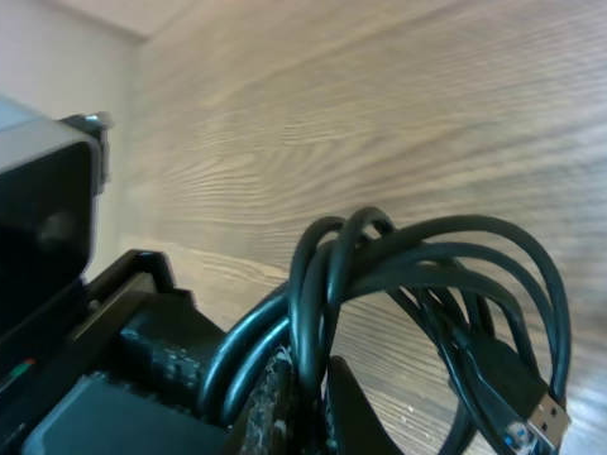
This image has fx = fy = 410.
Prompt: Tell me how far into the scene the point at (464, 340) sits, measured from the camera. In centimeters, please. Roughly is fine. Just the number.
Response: 14

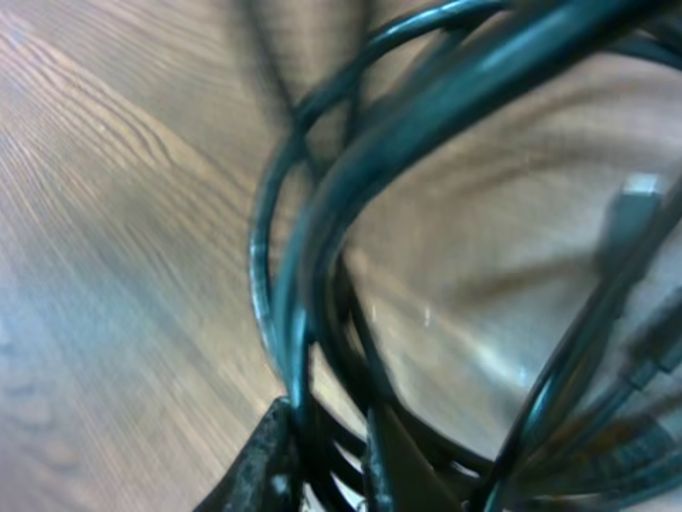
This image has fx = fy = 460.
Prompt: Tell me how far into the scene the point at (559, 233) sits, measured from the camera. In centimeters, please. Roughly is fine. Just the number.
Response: 14

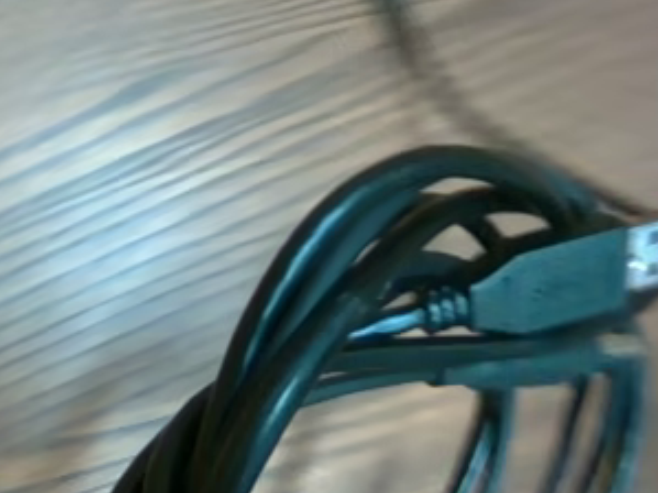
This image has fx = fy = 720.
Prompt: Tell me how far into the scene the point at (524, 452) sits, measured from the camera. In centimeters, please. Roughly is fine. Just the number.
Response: 32

